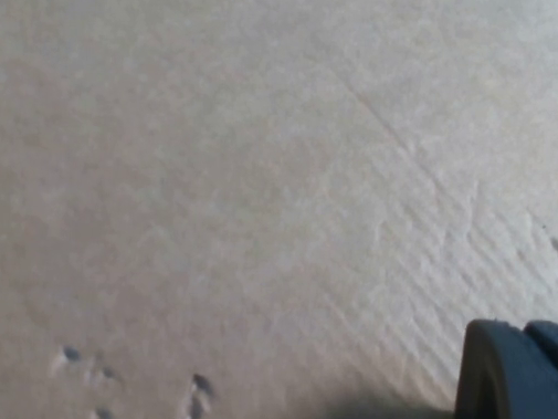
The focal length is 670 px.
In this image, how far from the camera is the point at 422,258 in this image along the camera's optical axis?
12.9 centimetres

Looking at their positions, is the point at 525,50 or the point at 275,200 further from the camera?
the point at 525,50

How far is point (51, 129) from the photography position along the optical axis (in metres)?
0.12

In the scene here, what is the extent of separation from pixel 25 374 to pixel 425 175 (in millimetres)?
86

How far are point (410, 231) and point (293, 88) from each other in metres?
0.04

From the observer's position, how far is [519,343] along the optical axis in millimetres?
107

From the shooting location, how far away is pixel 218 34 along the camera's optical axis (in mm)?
143

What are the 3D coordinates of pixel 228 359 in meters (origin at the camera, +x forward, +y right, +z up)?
(0.106, -0.008, -0.024)

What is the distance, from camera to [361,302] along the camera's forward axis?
0.391 feet

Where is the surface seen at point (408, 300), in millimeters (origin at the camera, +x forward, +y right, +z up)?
(122, 24, -17)

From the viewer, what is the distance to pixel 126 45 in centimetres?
13.3

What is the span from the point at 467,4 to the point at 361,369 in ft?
0.36

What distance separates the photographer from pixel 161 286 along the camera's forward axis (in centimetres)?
10.9

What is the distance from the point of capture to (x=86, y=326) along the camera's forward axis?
0.10m

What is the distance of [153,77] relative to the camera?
0.13 meters

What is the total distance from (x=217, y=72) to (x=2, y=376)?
72 mm

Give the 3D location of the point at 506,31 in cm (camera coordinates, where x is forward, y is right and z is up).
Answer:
(17.7, 5.8, 4.6)

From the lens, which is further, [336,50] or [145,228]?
[336,50]

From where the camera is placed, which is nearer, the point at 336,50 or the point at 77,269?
the point at 77,269

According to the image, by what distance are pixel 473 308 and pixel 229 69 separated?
68mm

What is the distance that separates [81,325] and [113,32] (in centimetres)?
6.2
